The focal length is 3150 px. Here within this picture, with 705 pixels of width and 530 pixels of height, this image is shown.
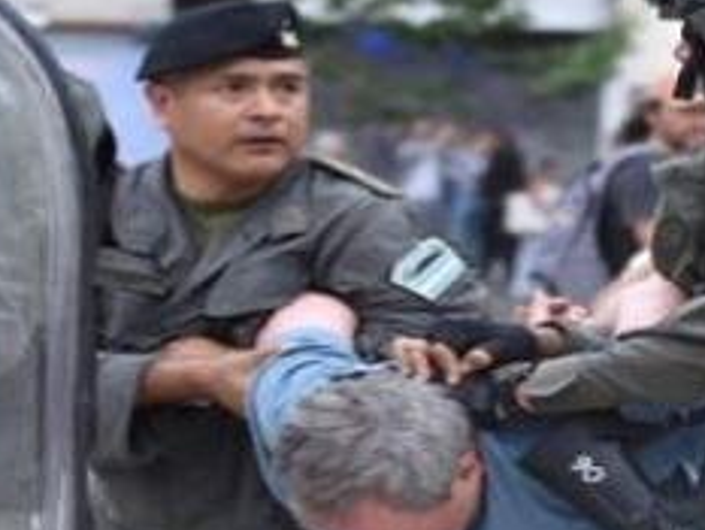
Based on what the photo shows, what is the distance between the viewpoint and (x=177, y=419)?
4.00 metres

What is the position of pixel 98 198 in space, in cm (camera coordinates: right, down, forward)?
(-26, -7, 328)

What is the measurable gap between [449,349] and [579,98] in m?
22.2

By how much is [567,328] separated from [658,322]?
8.8 inches

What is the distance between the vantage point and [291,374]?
366cm

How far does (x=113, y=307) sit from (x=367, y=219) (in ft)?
1.16

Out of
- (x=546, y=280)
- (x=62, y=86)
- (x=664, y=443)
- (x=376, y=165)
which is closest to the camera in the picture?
(x=62, y=86)

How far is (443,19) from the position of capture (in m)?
25.1

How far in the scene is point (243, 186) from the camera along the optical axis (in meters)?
4.04

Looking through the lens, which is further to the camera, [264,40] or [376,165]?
[376,165]

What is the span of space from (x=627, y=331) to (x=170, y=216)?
0.70m

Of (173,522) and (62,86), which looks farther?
(173,522)

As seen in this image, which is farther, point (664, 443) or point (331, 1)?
point (331, 1)

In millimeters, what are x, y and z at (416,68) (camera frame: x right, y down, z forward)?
(516, -1595, 25598)

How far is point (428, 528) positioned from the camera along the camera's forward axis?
3.57 m

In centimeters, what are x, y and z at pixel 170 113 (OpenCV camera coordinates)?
(-23, -19, 406)

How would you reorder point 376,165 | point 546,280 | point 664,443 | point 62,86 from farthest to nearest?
point 376,165 > point 546,280 > point 664,443 > point 62,86

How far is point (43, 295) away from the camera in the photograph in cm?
318

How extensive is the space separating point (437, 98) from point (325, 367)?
71.5 ft

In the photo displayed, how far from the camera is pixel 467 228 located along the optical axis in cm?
2279

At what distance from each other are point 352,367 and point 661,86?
5.03 m

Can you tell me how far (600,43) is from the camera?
25.2 metres

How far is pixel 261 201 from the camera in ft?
13.3
